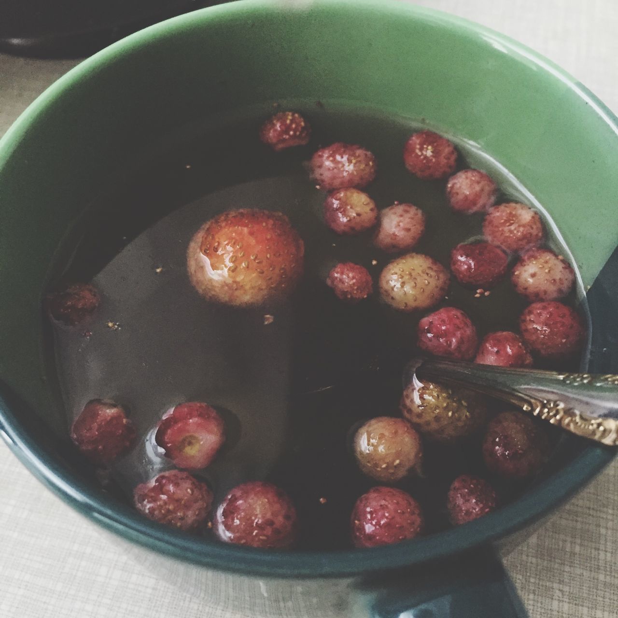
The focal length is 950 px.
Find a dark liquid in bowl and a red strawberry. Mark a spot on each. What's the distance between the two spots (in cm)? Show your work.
Dark liquid in bowl: at (281, 357), depth ≈ 15.9 cm
Red strawberry: at (246, 257), depth ≈ 16.1 cm
Difference in the image plane ≈ 1.8 cm
Depth difference = 16.1 - 15.9 = 0.2 cm
Straight-line distance = √(difference in the image plane² + depth difference²) = √(1.8² + 0.2²) = 1.8 cm
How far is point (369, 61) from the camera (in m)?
0.166
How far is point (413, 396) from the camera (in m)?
0.149
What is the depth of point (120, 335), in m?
0.158
